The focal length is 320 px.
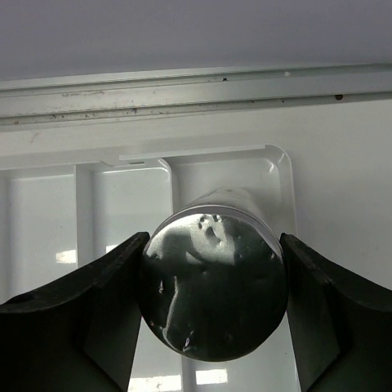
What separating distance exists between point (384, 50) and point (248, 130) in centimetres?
14.3

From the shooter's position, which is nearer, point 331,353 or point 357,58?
point 331,353

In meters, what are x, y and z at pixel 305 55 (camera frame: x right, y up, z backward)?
(0.101, 0.129, -0.288)

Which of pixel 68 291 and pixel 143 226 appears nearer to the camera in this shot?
pixel 68 291

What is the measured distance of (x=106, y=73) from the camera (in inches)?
12.47

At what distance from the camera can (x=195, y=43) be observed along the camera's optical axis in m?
0.263

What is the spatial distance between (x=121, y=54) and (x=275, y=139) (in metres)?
0.154

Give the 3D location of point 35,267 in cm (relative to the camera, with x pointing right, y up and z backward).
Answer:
(-14.3, -6.4, -29.4)

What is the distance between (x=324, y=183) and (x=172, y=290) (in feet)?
0.719

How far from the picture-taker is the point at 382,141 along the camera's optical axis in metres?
0.285

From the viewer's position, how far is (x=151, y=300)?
112 millimetres

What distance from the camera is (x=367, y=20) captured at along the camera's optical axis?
0.236 metres

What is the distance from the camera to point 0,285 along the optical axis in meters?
0.294

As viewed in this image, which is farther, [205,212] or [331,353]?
[205,212]

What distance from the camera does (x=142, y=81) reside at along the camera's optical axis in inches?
12.69

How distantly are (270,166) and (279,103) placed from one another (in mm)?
74

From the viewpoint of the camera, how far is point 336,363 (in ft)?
0.243
